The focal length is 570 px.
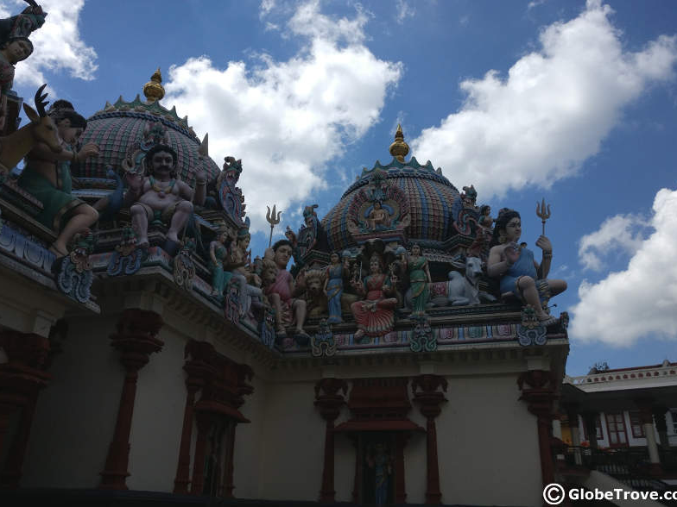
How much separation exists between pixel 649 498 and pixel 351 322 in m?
11.8

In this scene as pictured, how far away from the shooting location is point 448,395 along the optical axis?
17.2 m

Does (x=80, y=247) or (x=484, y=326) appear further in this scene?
(x=484, y=326)

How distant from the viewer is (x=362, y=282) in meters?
20.0

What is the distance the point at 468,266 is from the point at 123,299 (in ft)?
39.2

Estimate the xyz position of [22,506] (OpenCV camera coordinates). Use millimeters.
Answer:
(-6398, 5139, 11575)

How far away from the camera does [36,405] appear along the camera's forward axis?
12.8m

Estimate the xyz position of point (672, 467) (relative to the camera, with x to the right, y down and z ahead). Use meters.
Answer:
(17.71, 11.39, 30.18)

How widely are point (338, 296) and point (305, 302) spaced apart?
1183 millimetres

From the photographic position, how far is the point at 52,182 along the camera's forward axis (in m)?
11.1

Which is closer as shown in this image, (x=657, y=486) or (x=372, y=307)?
(x=372, y=307)

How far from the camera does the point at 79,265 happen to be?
968 cm

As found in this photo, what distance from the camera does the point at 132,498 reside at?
11.3 metres

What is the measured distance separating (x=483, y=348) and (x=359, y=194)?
9.22 meters

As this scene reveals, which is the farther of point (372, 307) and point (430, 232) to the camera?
point (430, 232)

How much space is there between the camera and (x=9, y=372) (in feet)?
28.8

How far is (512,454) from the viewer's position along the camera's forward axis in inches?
630

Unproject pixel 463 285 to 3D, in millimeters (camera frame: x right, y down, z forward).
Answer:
(4335, 1124, 19767)

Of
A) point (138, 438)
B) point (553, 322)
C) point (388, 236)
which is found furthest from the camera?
point (388, 236)

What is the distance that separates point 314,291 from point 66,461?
401 inches

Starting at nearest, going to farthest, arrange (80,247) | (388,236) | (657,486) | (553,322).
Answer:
1. (80,247)
2. (553,322)
3. (388,236)
4. (657,486)

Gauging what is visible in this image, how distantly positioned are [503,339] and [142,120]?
16.4 meters

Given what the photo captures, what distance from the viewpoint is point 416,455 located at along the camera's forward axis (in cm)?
1676
